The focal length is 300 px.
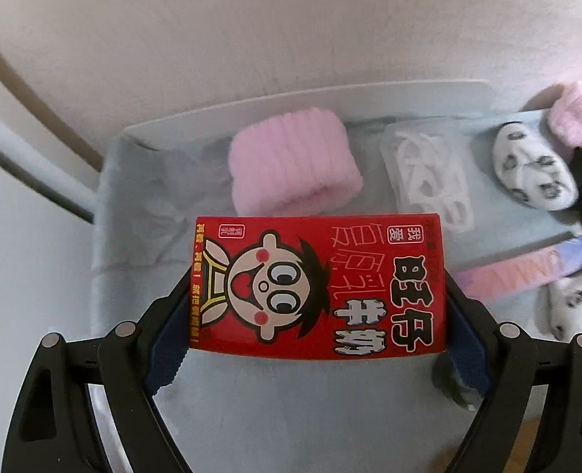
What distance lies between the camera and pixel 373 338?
3.34 inches

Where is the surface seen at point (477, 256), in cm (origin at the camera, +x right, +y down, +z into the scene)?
(10.2, 1.3, 13.9)

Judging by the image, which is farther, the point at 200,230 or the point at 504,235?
the point at 504,235

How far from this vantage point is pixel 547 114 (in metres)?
0.17

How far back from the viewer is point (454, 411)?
0.11 metres

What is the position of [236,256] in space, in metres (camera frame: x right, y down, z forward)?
(-0.018, 0.007, 0.097)

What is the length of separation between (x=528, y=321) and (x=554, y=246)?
0.06m

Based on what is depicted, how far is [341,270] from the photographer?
0.09 metres

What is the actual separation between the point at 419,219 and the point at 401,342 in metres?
0.04

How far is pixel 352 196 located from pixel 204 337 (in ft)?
0.34

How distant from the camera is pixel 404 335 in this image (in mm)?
84

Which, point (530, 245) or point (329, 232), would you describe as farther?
point (530, 245)

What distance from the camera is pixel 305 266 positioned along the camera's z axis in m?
0.09

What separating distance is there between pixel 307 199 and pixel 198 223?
67 mm

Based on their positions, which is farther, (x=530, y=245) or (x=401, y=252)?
(x=530, y=245)

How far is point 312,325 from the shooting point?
0.290ft

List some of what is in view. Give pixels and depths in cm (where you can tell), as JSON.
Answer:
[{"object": "pink wristband", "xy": [292, 162]}, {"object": "pink-lilac strap", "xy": [526, 273], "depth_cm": 13.2}, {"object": "light blue cloth-lined tray", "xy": [135, 136]}, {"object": "red milk carton", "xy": [317, 285], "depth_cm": 9.1}]

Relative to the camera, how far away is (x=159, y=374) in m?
0.07
